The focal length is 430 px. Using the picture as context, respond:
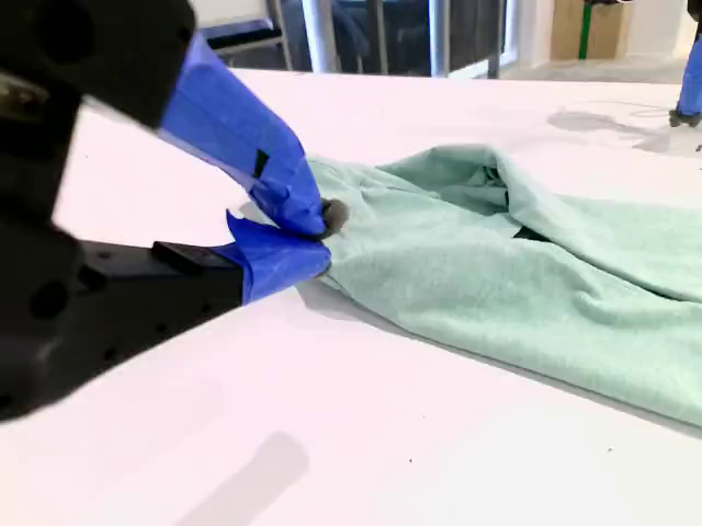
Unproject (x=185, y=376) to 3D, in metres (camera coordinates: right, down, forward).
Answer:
(-0.050, 0.032, 0.129)

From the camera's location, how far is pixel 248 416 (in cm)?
11.3

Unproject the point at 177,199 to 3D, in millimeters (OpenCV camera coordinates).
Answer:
(-106, -41, 258)

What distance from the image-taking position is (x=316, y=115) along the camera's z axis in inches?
16.16

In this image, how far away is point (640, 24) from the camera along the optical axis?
2074mm

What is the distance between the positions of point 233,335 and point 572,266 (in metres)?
0.11

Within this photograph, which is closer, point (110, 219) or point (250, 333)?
point (250, 333)

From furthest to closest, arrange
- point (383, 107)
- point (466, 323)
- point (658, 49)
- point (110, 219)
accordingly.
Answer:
point (658, 49) → point (383, 107) → point (110, 219) → point (466, 323)

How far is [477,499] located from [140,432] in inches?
3.34

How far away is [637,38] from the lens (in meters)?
2.09

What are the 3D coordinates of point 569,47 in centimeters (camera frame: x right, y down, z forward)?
(110.9, -114.2, 220.4)

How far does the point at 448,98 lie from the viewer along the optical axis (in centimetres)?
41.0

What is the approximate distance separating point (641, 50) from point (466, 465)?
8.805ft

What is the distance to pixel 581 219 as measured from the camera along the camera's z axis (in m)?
0.17

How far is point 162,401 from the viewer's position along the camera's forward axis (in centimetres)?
12.1

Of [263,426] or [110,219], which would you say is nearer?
[263,426]

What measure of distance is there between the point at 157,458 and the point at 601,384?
0.11 meters

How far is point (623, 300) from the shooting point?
0.12 meters

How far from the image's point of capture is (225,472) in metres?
0.10

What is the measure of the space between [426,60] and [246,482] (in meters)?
2.04

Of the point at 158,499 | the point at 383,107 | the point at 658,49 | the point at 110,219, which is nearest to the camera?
the point at 158,499

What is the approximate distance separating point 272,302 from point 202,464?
64mm
